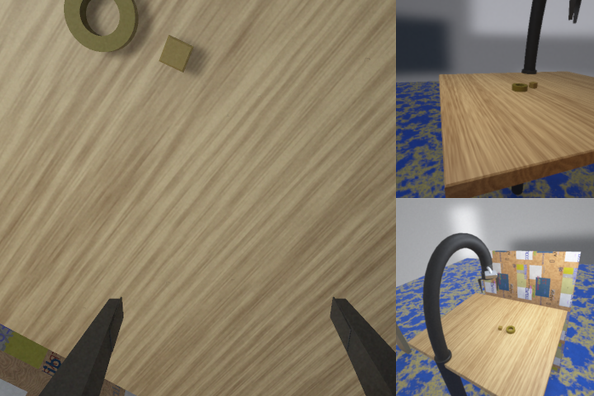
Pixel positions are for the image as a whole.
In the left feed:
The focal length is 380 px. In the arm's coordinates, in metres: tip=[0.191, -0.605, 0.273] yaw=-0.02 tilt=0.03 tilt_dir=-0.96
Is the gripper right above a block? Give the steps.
Block: pixel (176, 53)
Spot straight below the gripper: (211, 158)
Error right in the picture ≈ -0.030 m
Error up in the picture ≈ 0.096 m
Picture right, in the arm's axes = (cos(yaw), sin(yaw)) = (cos(-0.02), sin(-0.02)) = (1.000, -0.020)
Picture up, in the arm's axes = (-sin(yaw), cos(yaw)) = (0.020, 1.000)
Move = error right × picture right + error up × picture up = -0.030 × (1.000, -0.020) + 0.096 × (0.020, 1.000) = (-0.028, 0.097) m
Target = tip + move = (0.191, -0.605) + (-0.028, 0.097) = (0.163, -0.508) m
Length of the move = √((-0.028)² + 0.097²) = 0.101 m
Lined up (within 0.02 m)? 0.101 ≥ 0.02, so no
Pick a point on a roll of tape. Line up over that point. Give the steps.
Roll of tape: pixel (89, 35)
Spot straight below the gripper: (211, 158)
Error right in the picture ≈ -0.102 m
Error up in the picture ≈ 0.110 m
Picture right, in the arm's axes = (cos(yaw), sin(yaw)) = (cos(-0.02), sin(-0.02)) = (1.000, -0.020)
Picture up, in the arm's axes = (-sin(yaw), cos(yaw)) = (0.020, 1.000)
Move = error right × picture right + error up × picture up = -0.102 × (1.000, -0.020) + 0.110 × (0.020, 1.000) = (-0.100, 0.112) m
Target = tip + move = (0.191, -0.605) + (-0.100, 0.112) = (0.091, -0.493) m
Length of the move = √((-0.100)² + 0.112²) = 0.150 m
Lined up before moving (within 0.02 m)? 0.150 ≥ 0.02, so no
